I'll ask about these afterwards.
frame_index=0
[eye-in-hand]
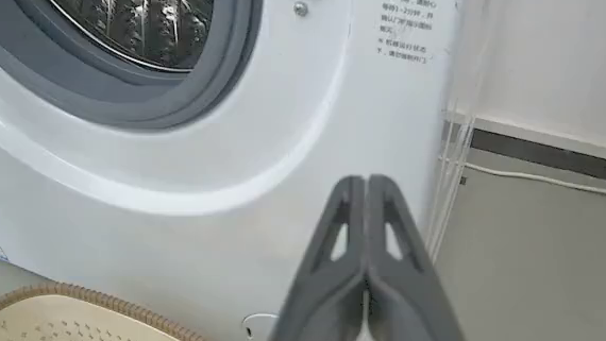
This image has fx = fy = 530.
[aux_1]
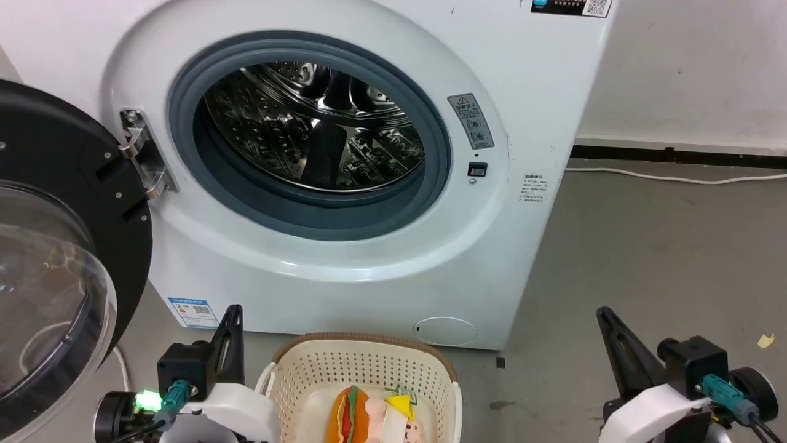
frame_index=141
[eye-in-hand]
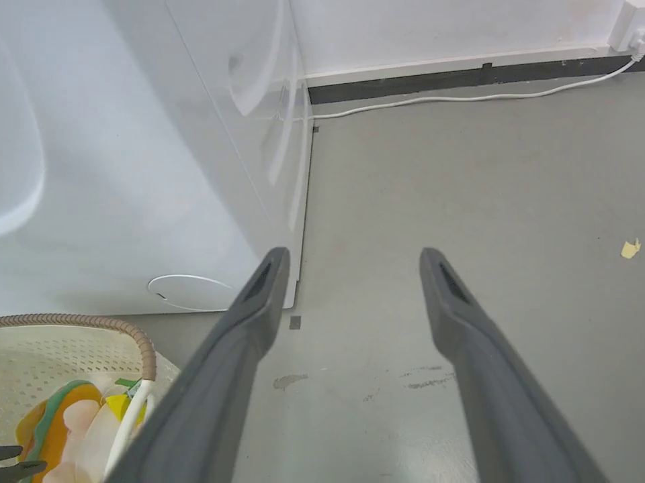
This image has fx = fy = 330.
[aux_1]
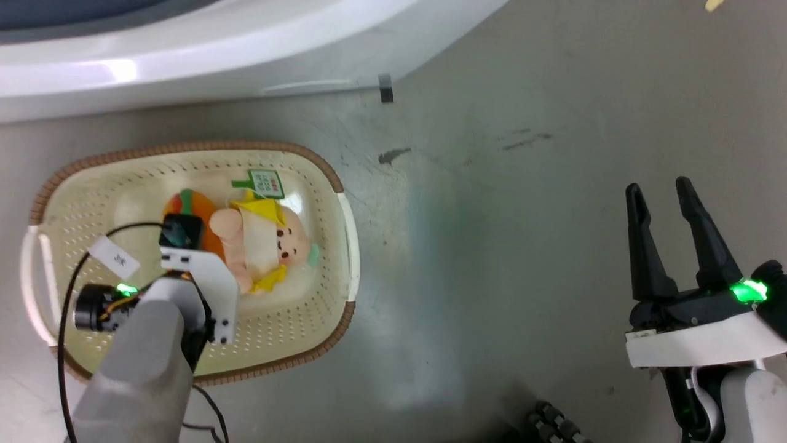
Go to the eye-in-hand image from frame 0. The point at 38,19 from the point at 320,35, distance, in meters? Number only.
0.349
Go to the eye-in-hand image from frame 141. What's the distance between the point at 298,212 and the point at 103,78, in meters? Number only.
0.362
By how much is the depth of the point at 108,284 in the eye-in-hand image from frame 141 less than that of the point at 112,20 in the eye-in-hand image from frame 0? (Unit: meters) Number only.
0.148
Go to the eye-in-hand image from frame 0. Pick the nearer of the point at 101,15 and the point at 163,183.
point at 163,183
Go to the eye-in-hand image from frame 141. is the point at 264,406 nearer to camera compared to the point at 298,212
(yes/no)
Yes
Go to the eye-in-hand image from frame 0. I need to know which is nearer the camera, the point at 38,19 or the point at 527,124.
point at 38,19
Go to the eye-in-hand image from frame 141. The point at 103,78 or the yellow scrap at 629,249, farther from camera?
yellow scrap at 629,249
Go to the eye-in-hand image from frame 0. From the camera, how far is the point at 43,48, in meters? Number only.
0.514
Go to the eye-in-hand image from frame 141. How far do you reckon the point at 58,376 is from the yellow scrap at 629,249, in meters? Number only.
0.863
